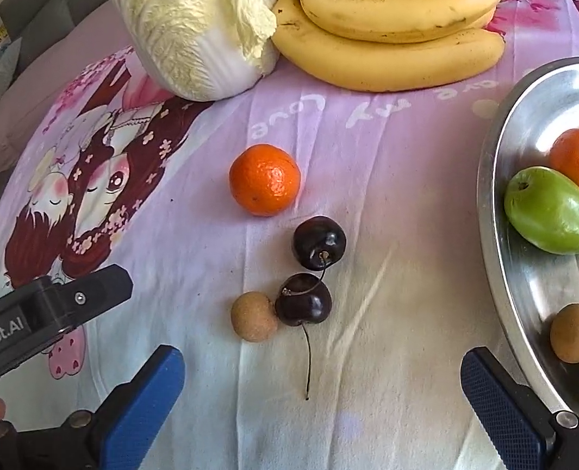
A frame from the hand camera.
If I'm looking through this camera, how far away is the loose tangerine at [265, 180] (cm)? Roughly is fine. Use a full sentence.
The camera is separated from the loose tangerine at [265, 180] by 17 centimeters.
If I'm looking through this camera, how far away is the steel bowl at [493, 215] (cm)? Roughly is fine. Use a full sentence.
The camera is separated from the steel bowl at [493, 215] by 12 centimeters.
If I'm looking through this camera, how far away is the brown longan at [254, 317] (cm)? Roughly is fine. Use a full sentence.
The camera is separated from the brown longan at [254, 317] by 15 centimeters.
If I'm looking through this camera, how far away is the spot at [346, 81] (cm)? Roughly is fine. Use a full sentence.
The camera is separated from the spot at [346, 81] by 20 centimeters.
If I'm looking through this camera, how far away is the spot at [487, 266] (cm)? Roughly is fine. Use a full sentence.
The camera is separated from the spot at [487, 266] by 11 centimeters.
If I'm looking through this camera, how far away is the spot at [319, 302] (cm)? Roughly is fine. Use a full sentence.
The camera is separated from the spot at [319, 302] by 15 centimeters.
